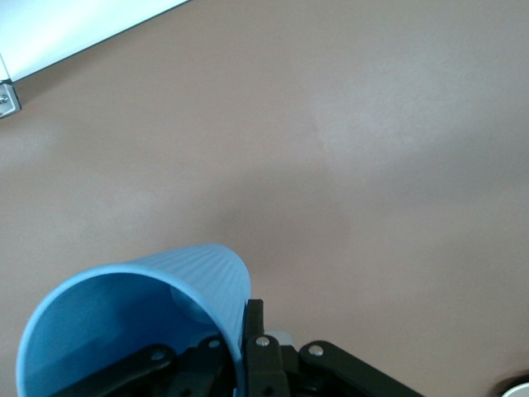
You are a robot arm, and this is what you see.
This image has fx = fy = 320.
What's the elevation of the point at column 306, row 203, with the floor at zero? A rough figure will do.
Roughly 0 centimeters.
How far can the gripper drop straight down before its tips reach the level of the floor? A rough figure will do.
Roughly 28 centimeters.
